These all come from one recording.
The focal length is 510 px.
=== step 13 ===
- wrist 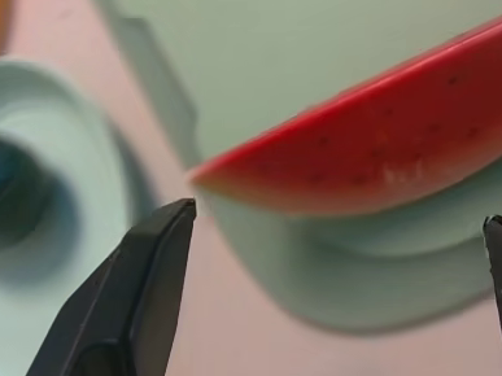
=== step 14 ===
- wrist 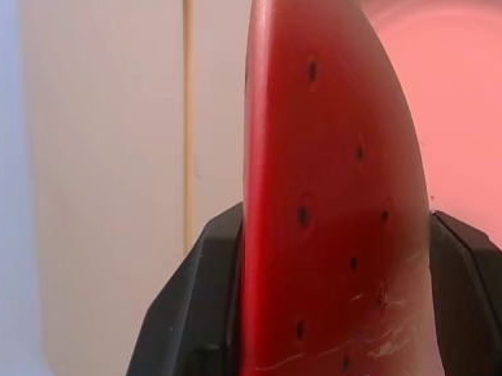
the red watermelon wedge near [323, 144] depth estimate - 9.0 centimeters
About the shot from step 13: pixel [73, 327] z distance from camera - 8.1 centimeters
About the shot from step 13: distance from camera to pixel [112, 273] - 9.2 centimeters
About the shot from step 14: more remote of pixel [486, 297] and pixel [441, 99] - Pixel [441, 99]
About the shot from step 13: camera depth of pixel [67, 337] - 7.9 centimeters
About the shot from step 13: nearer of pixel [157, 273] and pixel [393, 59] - Pixel [157, 273]
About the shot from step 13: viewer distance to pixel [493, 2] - 17.5 centimeters
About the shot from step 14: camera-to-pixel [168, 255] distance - 40.9 centimeters
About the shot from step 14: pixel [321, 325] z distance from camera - 9.2 centimeters
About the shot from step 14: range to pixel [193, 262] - 9.9 centimeters
